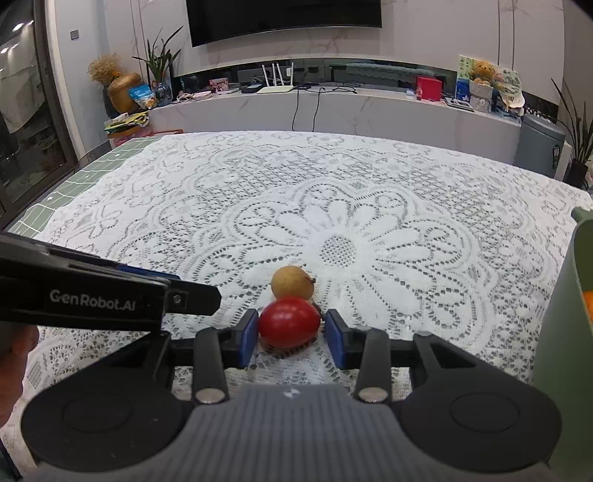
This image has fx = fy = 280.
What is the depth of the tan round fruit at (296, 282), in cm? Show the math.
Actual span: about 2.8 cm
Edge pixels: (270, 281), (314, 283)
Span in pixels = sqrt((314 - 270)^2 + (283 - 281)^2) = 44 px
Distance = focal length * actual span / span in pixels = 280 * 2.8 / 44 = 17.8 cm
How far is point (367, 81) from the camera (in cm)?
142.5
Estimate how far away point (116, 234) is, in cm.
27.0
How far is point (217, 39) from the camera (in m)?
1.369
